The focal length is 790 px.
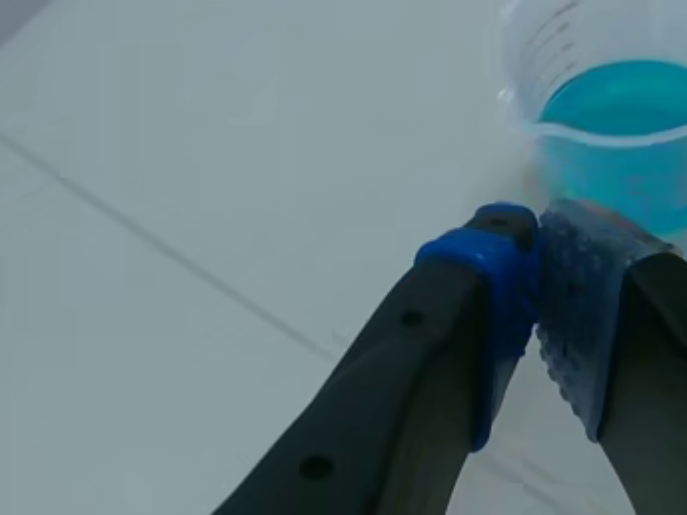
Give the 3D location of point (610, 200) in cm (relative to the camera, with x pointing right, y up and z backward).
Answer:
(10.0, 2.1, -28.4)

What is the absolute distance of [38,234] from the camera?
0.42 metres

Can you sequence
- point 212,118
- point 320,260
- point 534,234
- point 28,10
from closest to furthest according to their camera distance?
point 534,234
point 320,260
point 212,118
point 28,10

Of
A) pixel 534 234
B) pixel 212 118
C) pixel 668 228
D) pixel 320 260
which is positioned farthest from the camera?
pixel 212 118

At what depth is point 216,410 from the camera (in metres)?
0.34

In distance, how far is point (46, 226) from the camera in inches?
16.50

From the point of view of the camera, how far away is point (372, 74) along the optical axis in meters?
0.40

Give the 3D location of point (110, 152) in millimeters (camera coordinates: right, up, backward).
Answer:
(-120, 56, -431)

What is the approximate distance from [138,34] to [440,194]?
0.740 feet

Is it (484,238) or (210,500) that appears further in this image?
(210,500)

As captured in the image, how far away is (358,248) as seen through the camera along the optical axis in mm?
352

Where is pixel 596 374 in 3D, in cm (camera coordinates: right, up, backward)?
(3.6, -1.7, -11.0)

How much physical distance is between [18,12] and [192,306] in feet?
1.29

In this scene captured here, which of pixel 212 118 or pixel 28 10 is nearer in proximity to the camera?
pixel 212 118

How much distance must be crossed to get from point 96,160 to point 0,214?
0.181 ft

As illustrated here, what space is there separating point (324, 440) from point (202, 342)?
287 millimetres

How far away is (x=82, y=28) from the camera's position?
49.0cm

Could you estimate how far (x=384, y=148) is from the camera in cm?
37.4

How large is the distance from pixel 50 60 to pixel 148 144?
108 mm

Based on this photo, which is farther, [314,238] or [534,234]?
[314,238]

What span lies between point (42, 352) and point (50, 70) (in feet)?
0.60

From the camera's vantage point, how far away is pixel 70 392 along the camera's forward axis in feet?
1.20

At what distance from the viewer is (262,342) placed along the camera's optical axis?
345 millimetres
